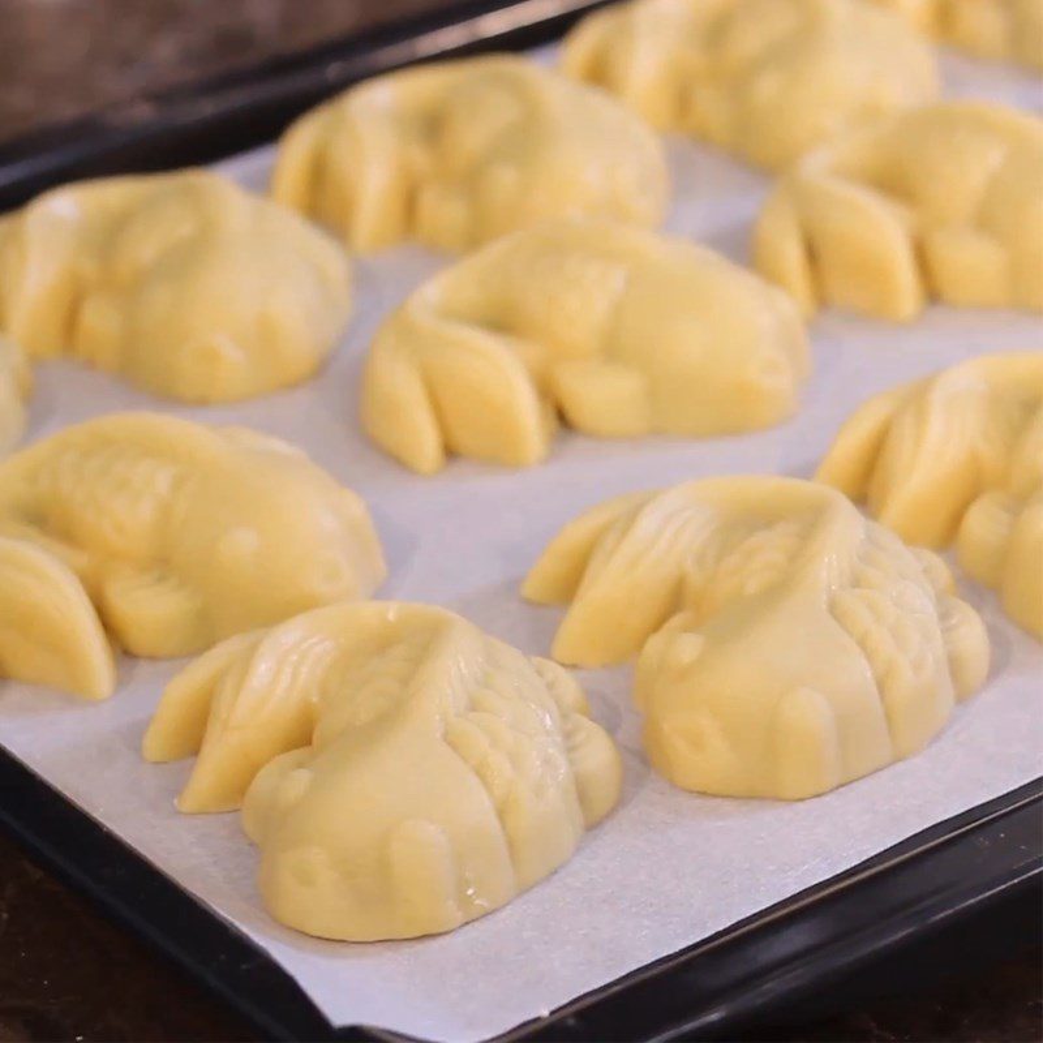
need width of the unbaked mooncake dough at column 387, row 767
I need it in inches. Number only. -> 2.0
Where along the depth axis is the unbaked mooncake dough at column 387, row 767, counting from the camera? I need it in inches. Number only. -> 18.7
